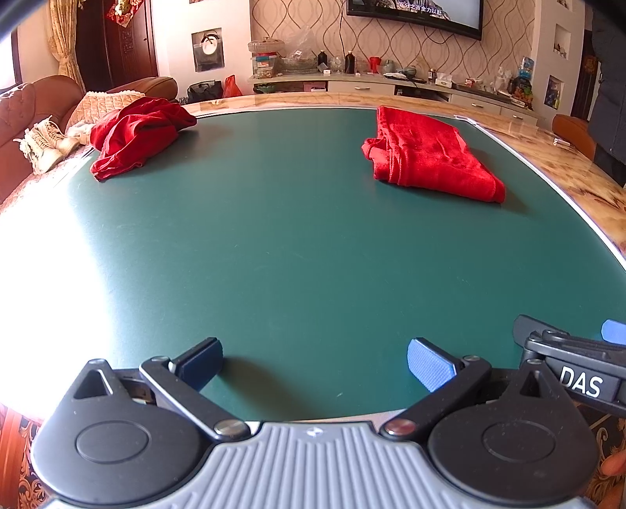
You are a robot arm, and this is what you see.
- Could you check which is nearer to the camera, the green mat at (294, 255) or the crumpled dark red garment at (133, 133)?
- The green mat.
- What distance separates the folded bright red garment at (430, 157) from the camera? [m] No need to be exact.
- About 0.27 metres.
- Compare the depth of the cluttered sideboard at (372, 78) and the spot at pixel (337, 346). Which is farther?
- The cluttered sideboard at (372, 78).
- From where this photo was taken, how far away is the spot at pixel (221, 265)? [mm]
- About 202 millimetres.
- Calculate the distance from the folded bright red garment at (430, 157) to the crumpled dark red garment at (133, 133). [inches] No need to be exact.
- About 15 inches.
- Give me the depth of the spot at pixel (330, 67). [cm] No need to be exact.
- About 173 centimetres.
